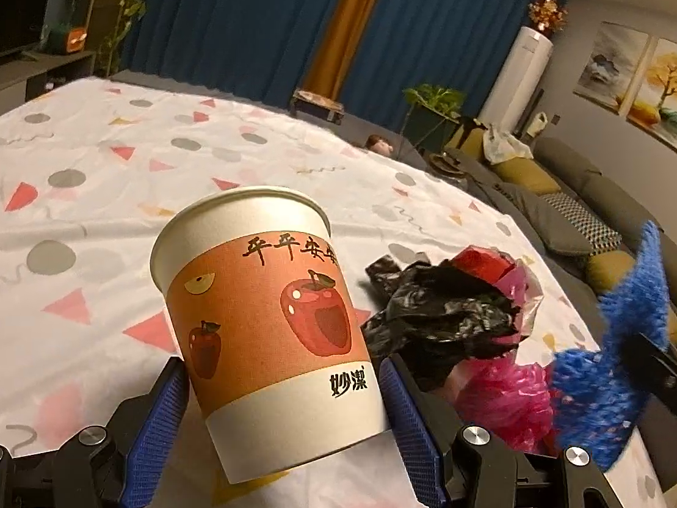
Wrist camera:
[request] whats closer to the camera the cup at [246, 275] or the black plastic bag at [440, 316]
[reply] The cup
